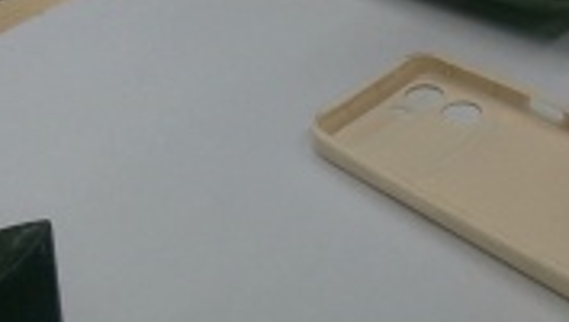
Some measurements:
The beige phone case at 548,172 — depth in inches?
About 10.8 in from the camera.

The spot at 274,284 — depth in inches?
About 9.7 in from the camera.

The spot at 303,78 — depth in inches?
About 13.9 in from the camera.

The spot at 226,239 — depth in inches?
About 10.5 in from the camera.

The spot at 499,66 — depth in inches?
About 13.4 in from the camera.

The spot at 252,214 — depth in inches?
About 10.9 in from the camera.

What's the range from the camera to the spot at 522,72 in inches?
13.2 in or so.

